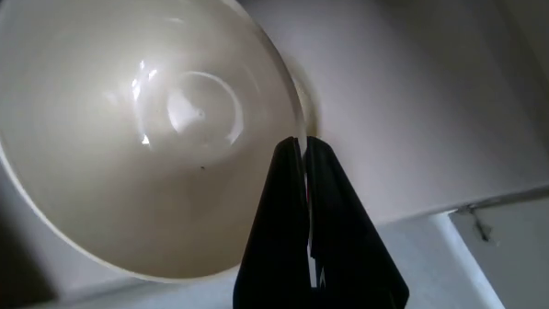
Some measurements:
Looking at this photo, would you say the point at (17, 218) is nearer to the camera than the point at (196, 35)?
no
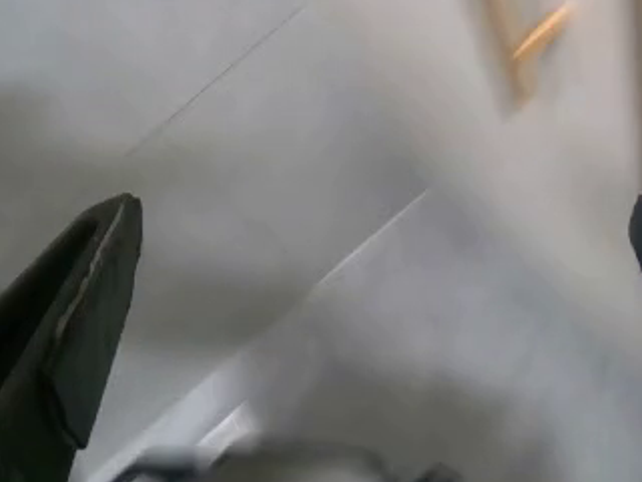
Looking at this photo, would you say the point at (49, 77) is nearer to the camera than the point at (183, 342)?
yes
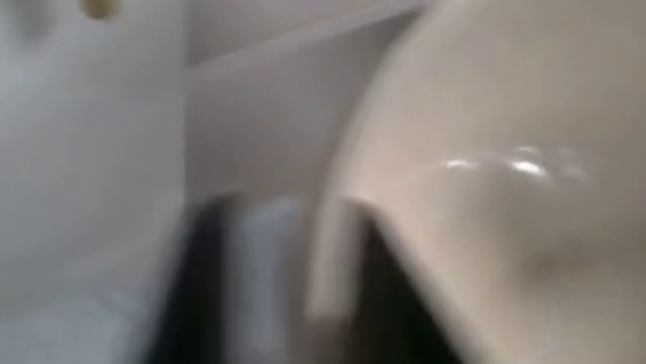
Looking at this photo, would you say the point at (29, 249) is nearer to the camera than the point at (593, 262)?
no
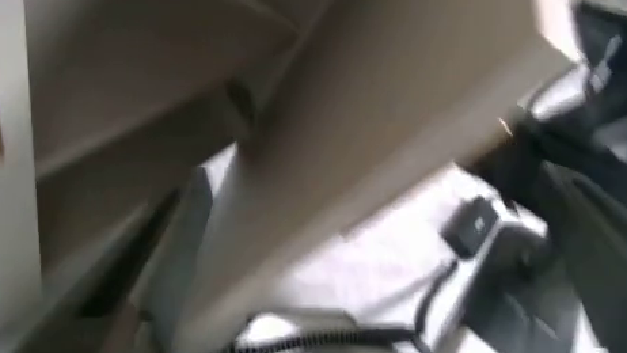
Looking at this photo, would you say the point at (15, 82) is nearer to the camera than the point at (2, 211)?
yes
